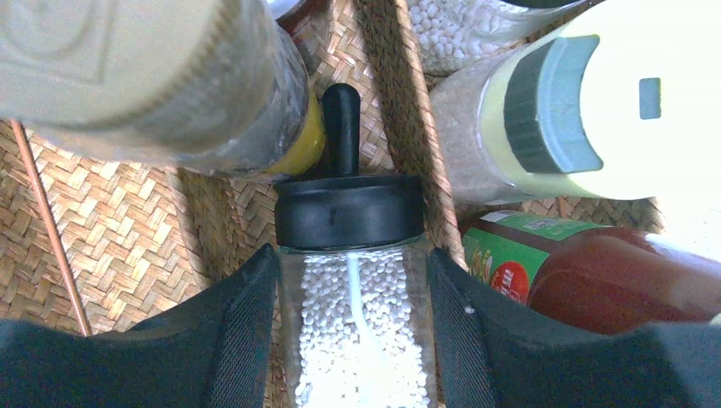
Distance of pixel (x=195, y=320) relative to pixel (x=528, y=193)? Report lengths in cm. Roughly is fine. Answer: 10 cm
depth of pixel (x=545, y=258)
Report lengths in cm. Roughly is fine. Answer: 12 cm
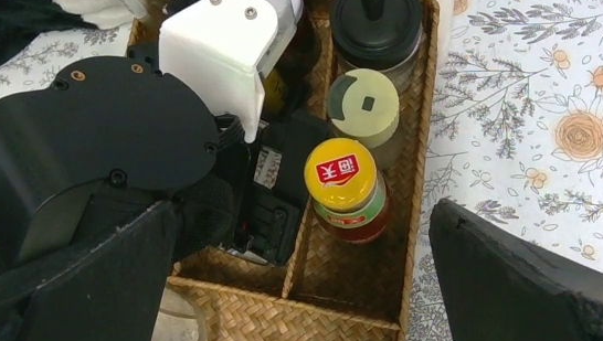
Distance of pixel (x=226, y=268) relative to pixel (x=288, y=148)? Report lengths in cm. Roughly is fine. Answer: 17 cm
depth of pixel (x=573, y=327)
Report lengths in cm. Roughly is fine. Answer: 7 cm
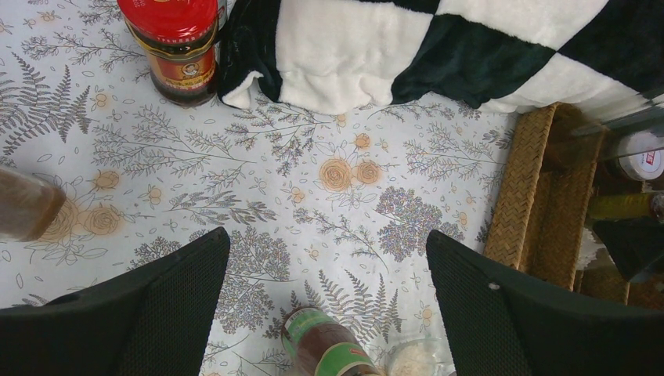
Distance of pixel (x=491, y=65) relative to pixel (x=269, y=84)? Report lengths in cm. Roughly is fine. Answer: 24 cm
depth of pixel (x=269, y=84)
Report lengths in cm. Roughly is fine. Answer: 36 cm
